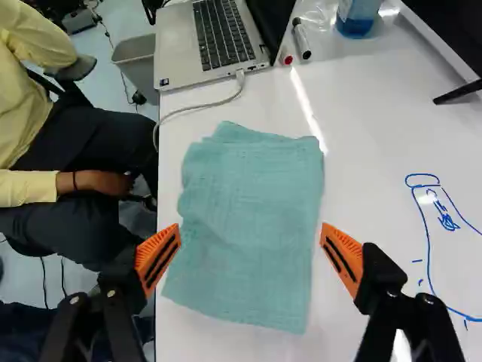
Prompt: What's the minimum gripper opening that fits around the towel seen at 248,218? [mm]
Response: I'd put it at 162 millimeters.

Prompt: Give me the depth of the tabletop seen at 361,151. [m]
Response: 0.255 meters or so.

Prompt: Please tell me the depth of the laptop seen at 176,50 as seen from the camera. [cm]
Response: Its depth is about 37.2 centimeters.

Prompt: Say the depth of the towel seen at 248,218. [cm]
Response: It's roughly 21.4 centimeters from the lens.

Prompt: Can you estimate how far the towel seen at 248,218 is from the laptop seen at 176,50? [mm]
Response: The distance is about 389 millimeters.

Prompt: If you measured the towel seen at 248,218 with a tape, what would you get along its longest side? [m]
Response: Around 0.236 meters long.

